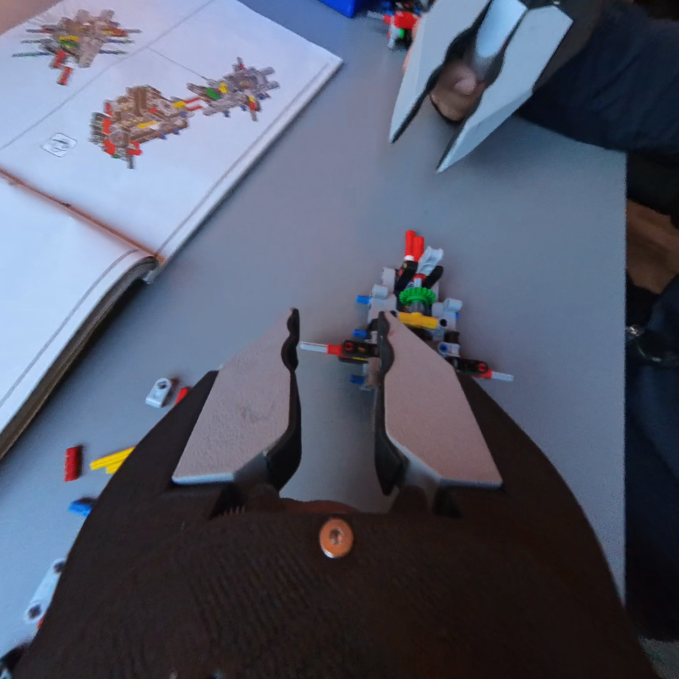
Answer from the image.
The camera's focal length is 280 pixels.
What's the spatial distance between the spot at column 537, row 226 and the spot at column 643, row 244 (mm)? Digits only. 1668
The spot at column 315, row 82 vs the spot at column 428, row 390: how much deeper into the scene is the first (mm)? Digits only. 163
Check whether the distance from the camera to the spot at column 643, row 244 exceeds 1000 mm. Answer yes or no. Yes.
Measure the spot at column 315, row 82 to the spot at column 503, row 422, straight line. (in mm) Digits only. 308
